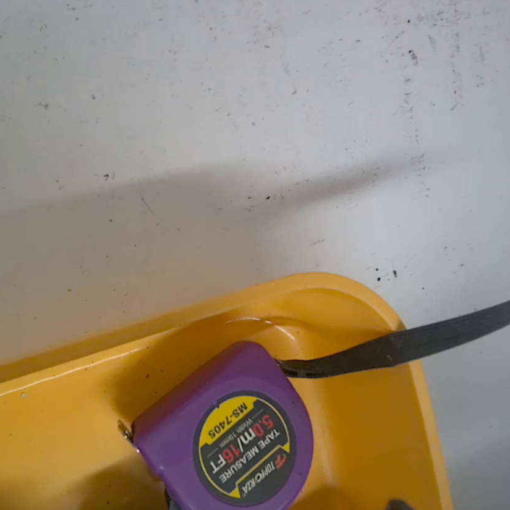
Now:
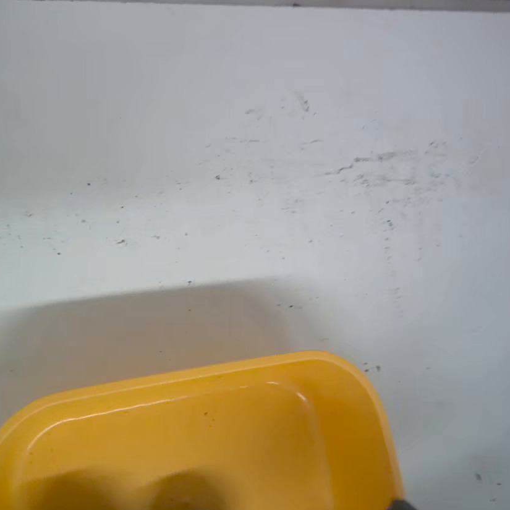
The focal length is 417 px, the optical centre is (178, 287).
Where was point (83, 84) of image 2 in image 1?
out of view
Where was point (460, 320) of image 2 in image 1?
[506, 193]
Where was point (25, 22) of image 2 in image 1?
out of view
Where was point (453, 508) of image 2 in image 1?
[489, 442]
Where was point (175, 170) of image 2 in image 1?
out of view
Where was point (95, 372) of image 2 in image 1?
out of view
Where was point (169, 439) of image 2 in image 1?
[94, 418]
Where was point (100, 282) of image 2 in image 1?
out of view
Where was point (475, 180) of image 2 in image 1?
out of view
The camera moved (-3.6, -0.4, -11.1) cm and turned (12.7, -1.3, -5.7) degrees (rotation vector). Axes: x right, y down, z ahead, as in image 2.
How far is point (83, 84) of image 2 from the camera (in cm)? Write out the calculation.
Match in image 1: out of view, so can't triangulate
Depth ≈ 33.2 cm
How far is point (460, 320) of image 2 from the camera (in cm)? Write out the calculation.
Match in image 1: (506, 193)
Lens distortion: small, but non-square pixels can throw off triangulation
Depth ≈ 37.8 cm
